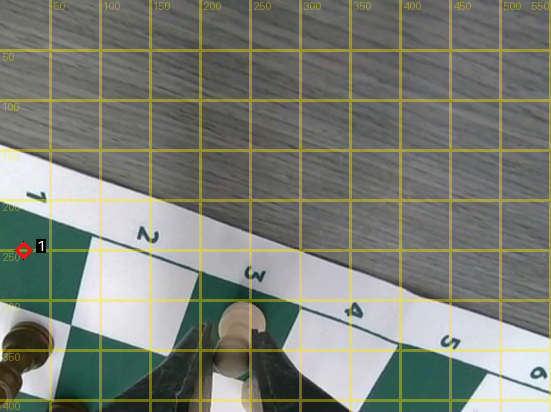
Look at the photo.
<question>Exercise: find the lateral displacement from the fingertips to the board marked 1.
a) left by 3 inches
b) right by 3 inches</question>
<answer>a</answer>
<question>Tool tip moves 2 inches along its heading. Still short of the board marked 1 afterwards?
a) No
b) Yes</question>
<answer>a</answer>
